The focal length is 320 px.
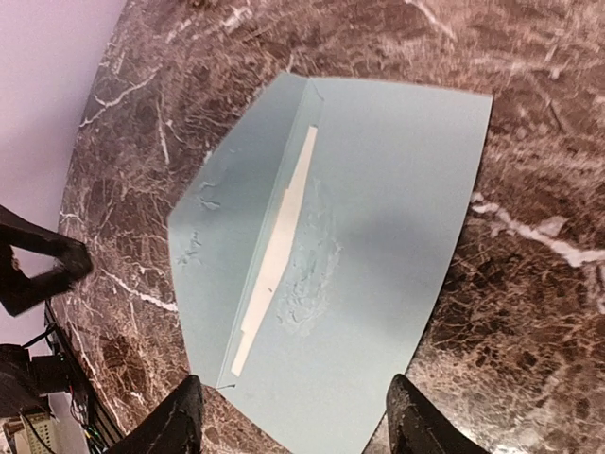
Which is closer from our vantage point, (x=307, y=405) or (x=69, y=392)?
(x=307, y=405)

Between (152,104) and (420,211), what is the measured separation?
0.290 meters

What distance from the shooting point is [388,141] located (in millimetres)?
154

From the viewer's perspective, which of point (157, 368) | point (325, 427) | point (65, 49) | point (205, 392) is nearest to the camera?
point (325, 427)

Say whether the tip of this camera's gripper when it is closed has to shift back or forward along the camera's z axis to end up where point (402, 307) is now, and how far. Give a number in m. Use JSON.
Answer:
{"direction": "forward", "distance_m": 0.048}

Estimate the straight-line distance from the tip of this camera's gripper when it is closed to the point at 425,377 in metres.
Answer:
0.075

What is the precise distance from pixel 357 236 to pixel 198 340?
0.125m

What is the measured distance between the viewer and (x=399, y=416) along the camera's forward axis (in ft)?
0.256

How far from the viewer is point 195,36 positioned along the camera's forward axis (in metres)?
0.275

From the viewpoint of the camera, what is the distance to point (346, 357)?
0.505 ft

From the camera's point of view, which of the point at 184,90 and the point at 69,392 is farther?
the point at 69,392

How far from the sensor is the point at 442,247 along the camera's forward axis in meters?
0.134

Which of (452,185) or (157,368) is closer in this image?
(452,185)

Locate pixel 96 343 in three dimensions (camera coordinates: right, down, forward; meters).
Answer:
(-0.251, 0.147, 0.343)

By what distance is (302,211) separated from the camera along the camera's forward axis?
0.178 meters

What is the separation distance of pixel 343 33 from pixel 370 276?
0.146 meters

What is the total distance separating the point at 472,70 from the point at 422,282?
107mm

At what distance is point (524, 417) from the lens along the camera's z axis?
102 millimetres

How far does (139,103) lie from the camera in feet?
1.067

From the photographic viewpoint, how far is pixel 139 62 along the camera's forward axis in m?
0.348

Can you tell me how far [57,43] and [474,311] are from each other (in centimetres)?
69.3

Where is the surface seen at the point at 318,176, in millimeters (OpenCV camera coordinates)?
(13, -28, 175)

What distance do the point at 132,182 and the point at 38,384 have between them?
0.352 metres

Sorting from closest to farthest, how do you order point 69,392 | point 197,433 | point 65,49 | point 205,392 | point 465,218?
point 197,433 < point 465,218 < point 205,392 < point 69,392 < point 65,49

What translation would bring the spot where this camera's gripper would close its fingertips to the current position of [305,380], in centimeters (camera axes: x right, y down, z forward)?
(0.6, 3.2, 7.2)

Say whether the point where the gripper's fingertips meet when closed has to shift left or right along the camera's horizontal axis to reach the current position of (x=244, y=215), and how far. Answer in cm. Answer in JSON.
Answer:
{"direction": "left", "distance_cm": 3.0}

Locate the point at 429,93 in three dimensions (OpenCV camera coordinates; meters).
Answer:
(0.068, -0.067, 0.143)
